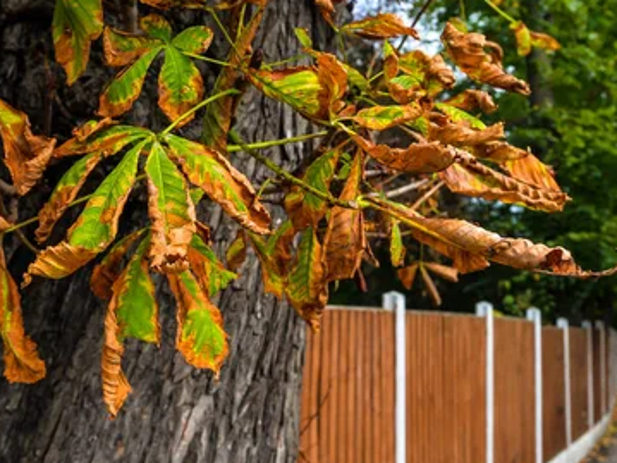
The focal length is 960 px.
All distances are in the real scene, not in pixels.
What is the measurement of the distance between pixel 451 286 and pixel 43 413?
1320 cm

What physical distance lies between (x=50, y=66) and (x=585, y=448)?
1429 cm

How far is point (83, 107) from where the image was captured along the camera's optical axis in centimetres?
202

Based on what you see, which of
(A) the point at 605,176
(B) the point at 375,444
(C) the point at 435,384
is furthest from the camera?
(A) the point at 605,176

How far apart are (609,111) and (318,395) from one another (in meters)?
9.33

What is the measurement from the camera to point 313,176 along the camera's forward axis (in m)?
1.35

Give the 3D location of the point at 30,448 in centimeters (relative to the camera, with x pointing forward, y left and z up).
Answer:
(195, 56, -44)

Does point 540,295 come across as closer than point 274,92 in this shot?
No

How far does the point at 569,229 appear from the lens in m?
13.2

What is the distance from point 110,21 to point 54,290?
57 centimetres

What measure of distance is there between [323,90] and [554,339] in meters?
11.8

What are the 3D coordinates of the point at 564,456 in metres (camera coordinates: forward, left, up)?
(12.66, -3.40, -2.99)

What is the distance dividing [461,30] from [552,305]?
12.4 m

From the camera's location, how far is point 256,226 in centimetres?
116

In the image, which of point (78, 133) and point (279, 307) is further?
point (279, 307)

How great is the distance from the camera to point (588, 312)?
17.6 meters

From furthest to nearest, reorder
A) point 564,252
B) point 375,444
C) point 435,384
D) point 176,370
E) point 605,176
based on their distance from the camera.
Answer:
1. point 605,176
2. point 435,384
3. point 375,444
4. point 176,370
5. point 564,252

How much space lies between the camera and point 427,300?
1510 centimetres

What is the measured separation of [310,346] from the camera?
15.5 feet

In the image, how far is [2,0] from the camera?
6.82ft

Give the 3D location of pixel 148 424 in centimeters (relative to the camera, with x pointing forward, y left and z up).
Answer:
(194, 32, -39)

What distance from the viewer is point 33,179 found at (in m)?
1.34

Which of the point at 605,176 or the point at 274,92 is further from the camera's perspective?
the point at 605,176
